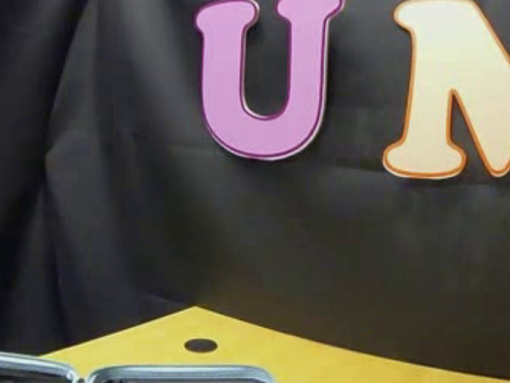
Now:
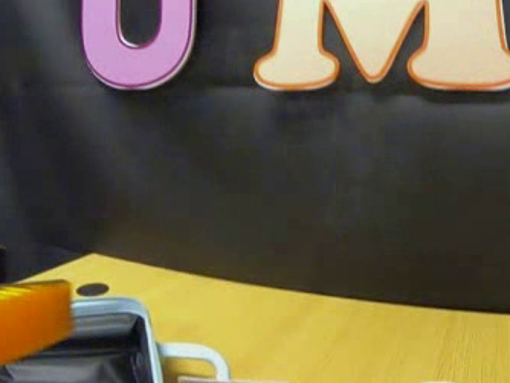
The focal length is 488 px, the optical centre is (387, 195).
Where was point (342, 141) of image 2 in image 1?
[462, 228]
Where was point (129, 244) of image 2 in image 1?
[236, 303]
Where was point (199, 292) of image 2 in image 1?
[307, 355]
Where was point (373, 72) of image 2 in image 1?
[498, 167]
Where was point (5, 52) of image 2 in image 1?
[116, 100]
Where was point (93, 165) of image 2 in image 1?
[208, 224]
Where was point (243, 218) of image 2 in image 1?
[359, 291]
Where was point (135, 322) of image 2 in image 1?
out of view
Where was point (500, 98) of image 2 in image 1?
out of view
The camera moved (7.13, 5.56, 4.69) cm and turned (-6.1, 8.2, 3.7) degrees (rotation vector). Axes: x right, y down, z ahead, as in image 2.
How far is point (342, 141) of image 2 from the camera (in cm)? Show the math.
Match in image 1: (462, 228)
Lens distortion: too large to triangulate
Estimated depth ≈ 65.3 cm
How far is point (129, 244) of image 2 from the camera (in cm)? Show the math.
Match in image 1: (236, 303)
Lens distortion: too large to triangulate
Estimated depth ≈ 75.7 cm
